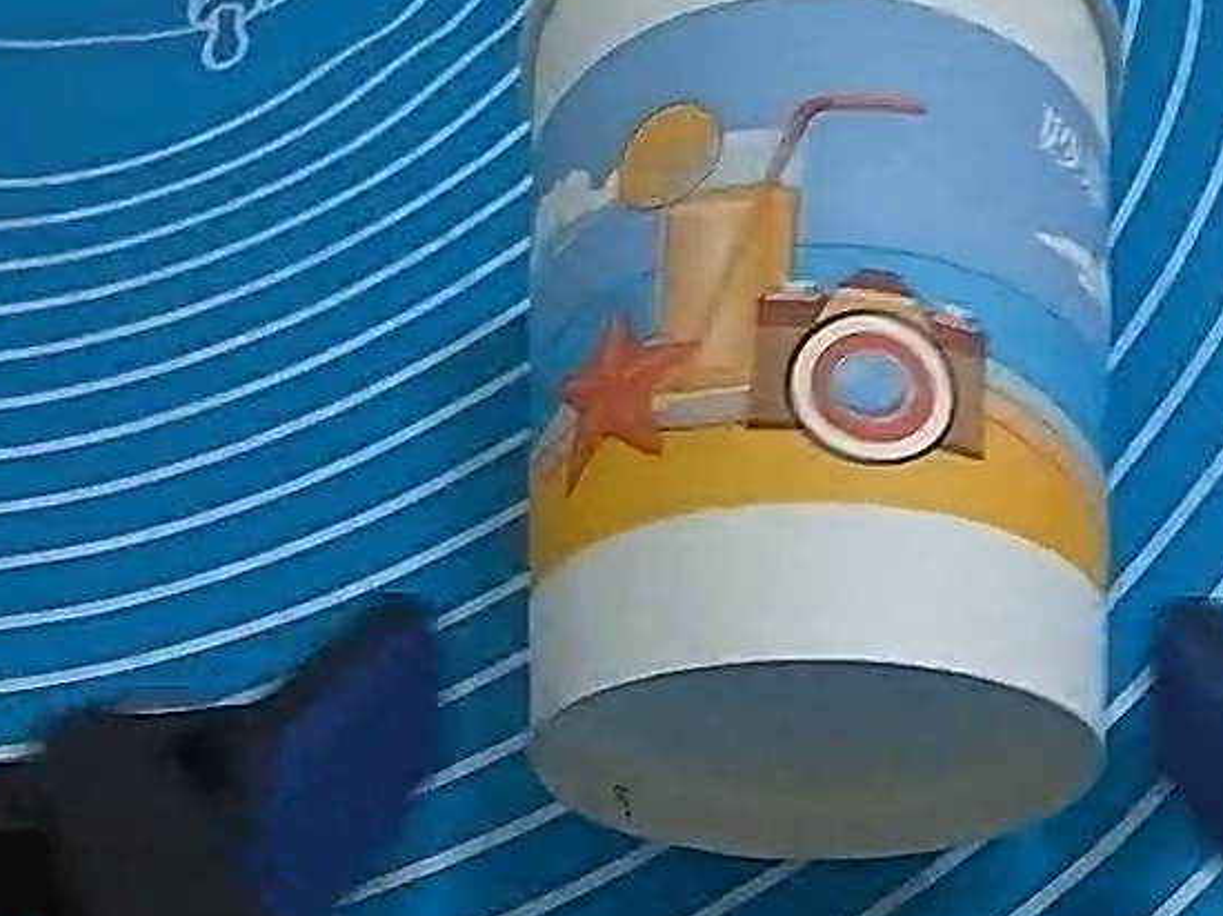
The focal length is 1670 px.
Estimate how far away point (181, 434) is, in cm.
20.9
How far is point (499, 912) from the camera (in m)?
0.159
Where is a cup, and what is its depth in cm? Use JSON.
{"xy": [823, 83], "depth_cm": 13.3}
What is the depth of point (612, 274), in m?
0.131
